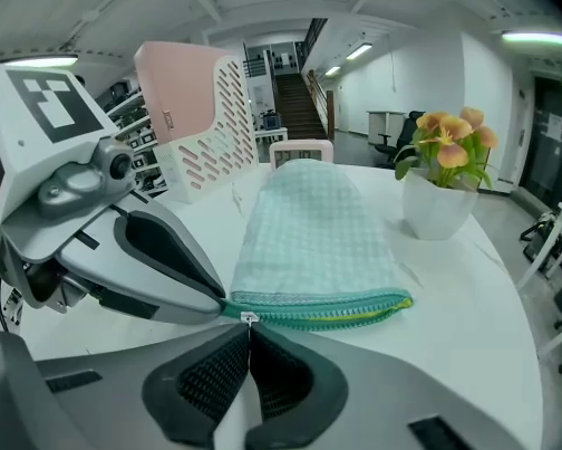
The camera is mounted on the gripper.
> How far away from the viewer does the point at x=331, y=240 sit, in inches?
approx. 6.1 in
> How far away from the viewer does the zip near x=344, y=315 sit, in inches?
approx. 3.9 in
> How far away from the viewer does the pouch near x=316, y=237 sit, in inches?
approx. 6.1 in
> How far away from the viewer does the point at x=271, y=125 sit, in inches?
approx. 85.3 in
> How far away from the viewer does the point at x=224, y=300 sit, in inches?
approx. 4.2 in
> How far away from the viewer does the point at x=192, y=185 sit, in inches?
approx. 12.1 in
